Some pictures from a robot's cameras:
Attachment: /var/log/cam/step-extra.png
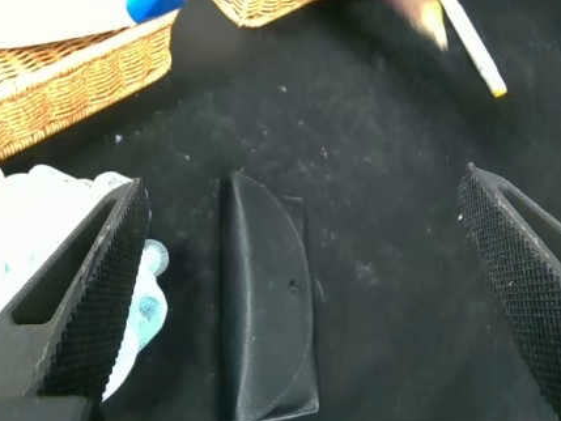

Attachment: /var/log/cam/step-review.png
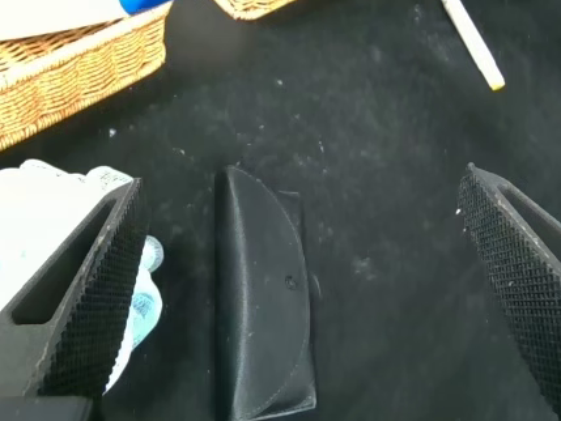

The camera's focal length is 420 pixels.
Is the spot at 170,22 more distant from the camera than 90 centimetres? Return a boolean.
False
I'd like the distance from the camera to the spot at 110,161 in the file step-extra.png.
32.7 centimetres.
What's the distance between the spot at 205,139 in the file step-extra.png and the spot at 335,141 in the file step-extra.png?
12.1 centimetres.
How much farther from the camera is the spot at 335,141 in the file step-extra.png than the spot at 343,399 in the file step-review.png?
9.2 centimetres.
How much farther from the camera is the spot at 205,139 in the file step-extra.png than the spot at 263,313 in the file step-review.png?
8.4 centimetres.
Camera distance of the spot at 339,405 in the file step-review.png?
30.1 centimetres.
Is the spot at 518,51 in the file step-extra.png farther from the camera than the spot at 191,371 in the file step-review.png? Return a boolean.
True
